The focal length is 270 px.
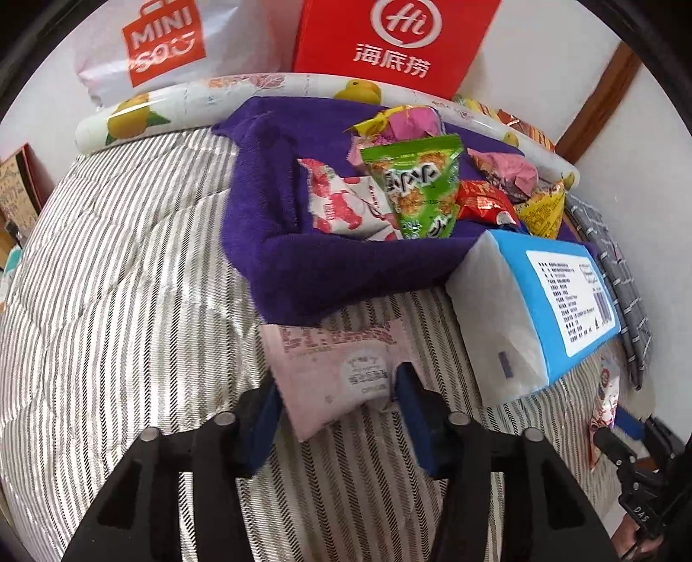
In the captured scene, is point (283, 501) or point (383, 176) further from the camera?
point (383, 176)

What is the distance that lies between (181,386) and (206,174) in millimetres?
164

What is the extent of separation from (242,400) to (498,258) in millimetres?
134

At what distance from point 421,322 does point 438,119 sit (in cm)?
15.6

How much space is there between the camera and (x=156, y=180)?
16.7 cm

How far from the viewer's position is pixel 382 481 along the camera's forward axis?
0.347 feet

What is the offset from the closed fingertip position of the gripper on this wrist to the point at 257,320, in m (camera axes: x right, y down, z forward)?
(-0.044, -0.024, 0.003)

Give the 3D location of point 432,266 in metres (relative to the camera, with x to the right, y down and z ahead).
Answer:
(0.050, -0.019, 0.140)

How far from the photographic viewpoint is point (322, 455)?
10.9cm

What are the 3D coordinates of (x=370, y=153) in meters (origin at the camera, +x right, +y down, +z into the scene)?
(0.020, -0.101, 0.162)

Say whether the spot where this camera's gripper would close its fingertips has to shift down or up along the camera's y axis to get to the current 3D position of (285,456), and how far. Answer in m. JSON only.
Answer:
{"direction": "down", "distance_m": 0.037}

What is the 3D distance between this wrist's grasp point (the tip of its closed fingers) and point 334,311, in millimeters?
32

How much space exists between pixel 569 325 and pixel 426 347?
0.285 feet

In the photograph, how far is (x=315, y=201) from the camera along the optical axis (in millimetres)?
139

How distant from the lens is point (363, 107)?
0.226 metres

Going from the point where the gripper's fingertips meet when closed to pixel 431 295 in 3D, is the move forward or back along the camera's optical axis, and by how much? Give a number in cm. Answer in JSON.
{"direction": "forward", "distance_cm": 3.5}

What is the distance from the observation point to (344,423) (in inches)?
4.65

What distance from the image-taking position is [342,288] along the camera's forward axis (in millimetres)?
128

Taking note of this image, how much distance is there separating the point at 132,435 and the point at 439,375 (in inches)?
6.67

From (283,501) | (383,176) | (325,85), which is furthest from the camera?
(325,85)

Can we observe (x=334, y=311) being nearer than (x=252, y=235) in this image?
No

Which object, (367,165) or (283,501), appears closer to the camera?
(283,501)

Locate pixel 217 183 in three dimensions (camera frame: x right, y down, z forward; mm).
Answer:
(-97, -91, 176)

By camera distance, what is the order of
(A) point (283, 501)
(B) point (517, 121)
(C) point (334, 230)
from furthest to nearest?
(B) point (517, 121) → (C) point (334, 230) → (A) point (283, 501)

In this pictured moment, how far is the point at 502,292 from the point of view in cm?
11.9

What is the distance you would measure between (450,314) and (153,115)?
32.4cm

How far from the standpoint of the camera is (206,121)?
0.201 meters
